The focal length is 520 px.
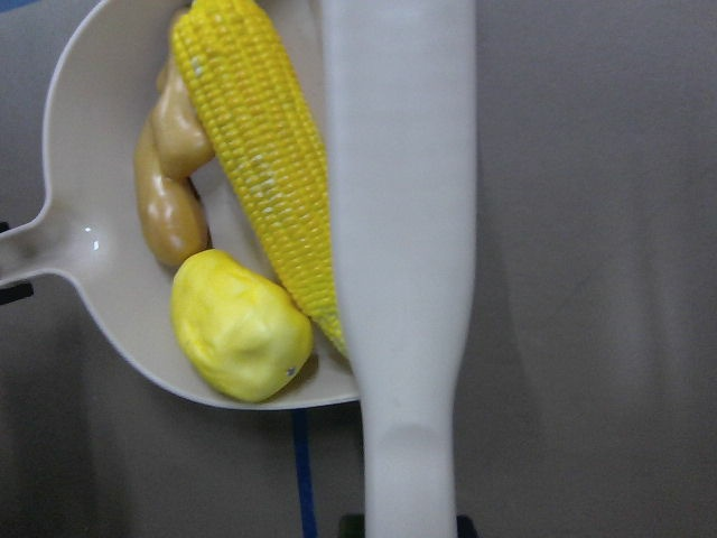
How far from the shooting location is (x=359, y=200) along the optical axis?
0.365 ft

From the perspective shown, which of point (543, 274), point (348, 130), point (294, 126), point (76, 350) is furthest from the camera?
point (76, 350)

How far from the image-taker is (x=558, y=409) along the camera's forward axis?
0.275m

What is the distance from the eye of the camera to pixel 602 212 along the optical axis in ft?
0.855

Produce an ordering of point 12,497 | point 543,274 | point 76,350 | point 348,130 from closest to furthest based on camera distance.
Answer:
point 348,130 < point 543,274 < point 76,350 < point 12,497

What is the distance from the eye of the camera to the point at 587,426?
0.272m

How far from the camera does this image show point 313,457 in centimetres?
31.7

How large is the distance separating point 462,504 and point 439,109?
0.254 meters

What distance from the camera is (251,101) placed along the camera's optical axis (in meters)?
0.247

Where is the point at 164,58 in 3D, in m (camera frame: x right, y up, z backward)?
(-0.107, 0.114, -0.283)

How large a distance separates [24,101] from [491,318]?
0.344 metres

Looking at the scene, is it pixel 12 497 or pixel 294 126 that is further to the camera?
pixel 12 497

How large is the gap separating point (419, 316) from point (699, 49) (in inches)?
8.93

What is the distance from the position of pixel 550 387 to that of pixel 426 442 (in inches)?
7.32

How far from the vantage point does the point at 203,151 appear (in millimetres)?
272

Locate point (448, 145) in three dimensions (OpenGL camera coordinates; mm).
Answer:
(19, 26, -109)

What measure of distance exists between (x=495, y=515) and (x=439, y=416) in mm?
214

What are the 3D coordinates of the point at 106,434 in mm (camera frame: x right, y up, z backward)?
(-176, -116, -359)

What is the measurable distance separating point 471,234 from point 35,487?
1.363 feet

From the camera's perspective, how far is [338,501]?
315 mm

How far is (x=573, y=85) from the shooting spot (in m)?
0.259

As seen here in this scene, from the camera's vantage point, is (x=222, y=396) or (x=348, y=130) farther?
(x=222, y=396)

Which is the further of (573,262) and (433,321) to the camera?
(573,262)
